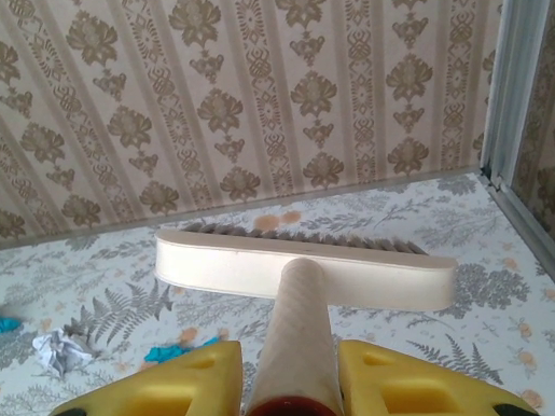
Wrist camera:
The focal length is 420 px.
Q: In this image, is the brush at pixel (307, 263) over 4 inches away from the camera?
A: yes
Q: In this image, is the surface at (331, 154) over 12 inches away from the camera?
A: yes
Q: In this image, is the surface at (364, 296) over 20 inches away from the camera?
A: no
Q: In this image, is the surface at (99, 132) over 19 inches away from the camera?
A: yes
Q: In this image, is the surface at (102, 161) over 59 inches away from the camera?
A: no
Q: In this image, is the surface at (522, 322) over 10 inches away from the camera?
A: yes
